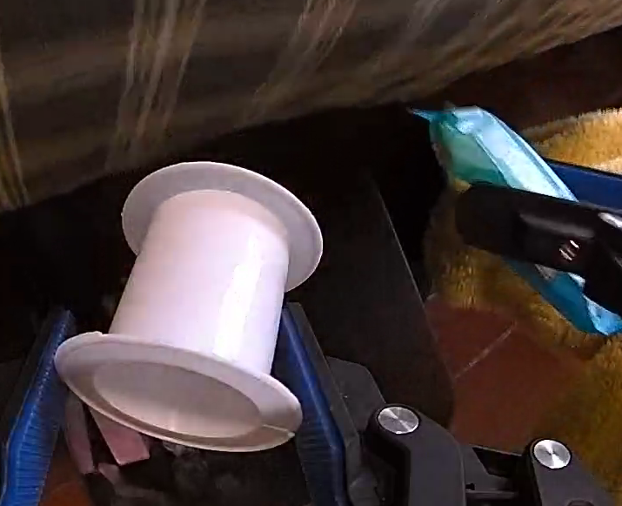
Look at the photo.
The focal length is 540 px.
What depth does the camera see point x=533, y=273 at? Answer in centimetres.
about 15.0 centimetres
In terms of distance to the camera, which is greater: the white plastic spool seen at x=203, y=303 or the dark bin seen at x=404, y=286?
the dark bin
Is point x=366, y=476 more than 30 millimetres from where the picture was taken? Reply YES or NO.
YES
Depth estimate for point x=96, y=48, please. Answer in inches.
about 3.6 inches
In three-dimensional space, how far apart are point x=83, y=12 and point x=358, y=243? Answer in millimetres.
about 226 millimetres
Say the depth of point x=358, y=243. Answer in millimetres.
about 294 millimetres
